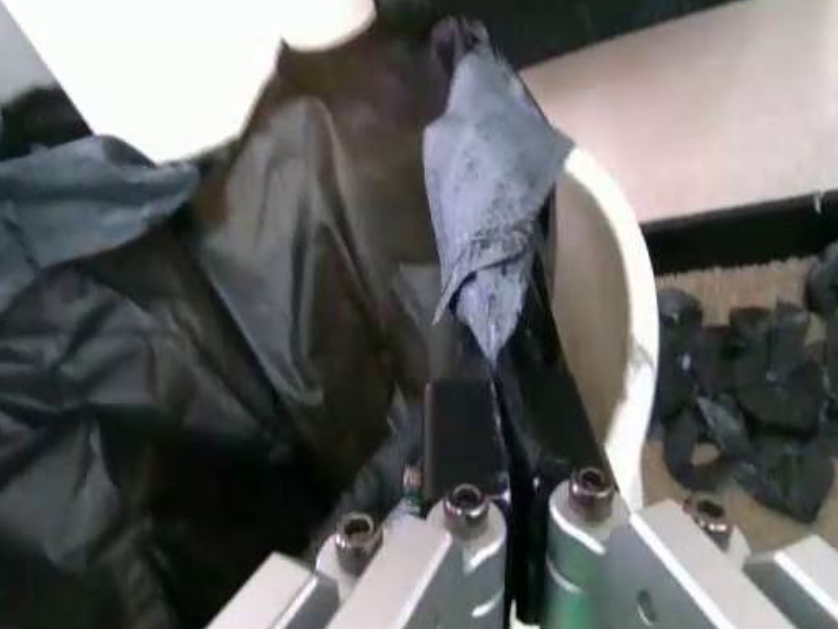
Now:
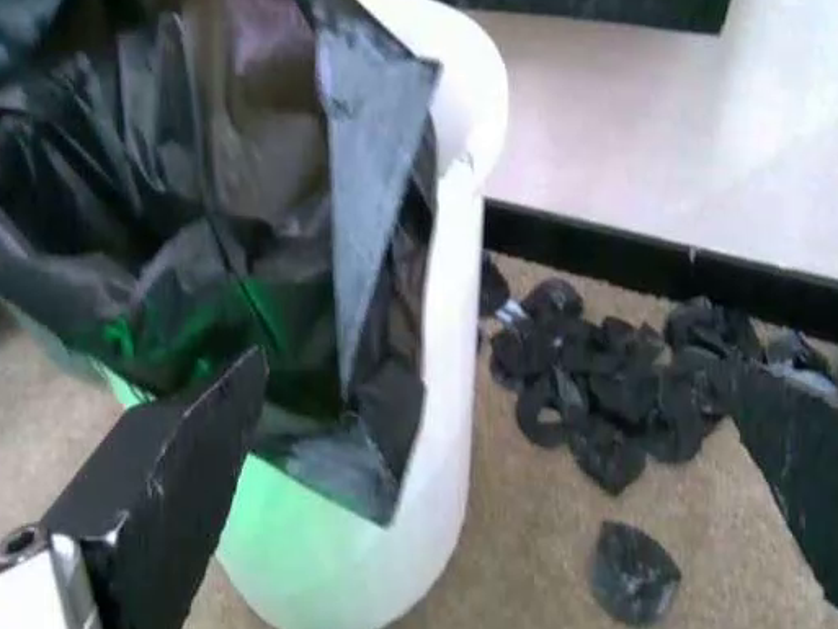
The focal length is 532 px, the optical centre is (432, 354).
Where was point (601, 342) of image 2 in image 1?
[738, 344]
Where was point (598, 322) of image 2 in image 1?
[724, 320]
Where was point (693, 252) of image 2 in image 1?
[817, 199]
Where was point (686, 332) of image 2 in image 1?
[832, 290]
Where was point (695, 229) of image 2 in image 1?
[814, 173]
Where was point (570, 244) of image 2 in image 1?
[669, 245]
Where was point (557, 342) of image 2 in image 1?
[686, 362]
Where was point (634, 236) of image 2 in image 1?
[741, 209]
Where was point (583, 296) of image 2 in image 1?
[698, 296]
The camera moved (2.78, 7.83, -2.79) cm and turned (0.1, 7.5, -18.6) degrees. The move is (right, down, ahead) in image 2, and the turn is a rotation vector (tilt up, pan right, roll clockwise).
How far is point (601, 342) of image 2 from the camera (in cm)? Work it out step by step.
In image 1: (738, 344)
Lens distortion: small
Corrected for the turn = (738, 344) rotated by (-0.1, -7.5, 18.6) degrees = (641, 427)
Parallax in y = 427 - 342 = 85 px
Pixels from centre = 427 - 354 = 73 px
Depth = (focal length * move down - pixels from centre * move ahead) / parallax = (532 * 7.83 - 73 * (-2.79)) / 85 = (4165.56 - (-203.67)) / 85 = 4369.23 / 85 = 51.4 cm
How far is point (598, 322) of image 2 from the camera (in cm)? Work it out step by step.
In image 1: (724, 320)
Lens distortion: small
Corrected for the turn = (724, 320) rotated by (-0.1, -7.5, 18.6) degrees = (636, 401)
Parallax in y = 401 - 322 = 79 px
Pixels from centre = 401 - 354 = 47 px
Depth = (focal length * move down - pixels from centre * move ahead) / parallax = (532 * 7.83 - 47 * (-2.79)) / 79 = (4165.56 - (-131.13)) / 79 = 4296.69 / 79 = 54.4 cm
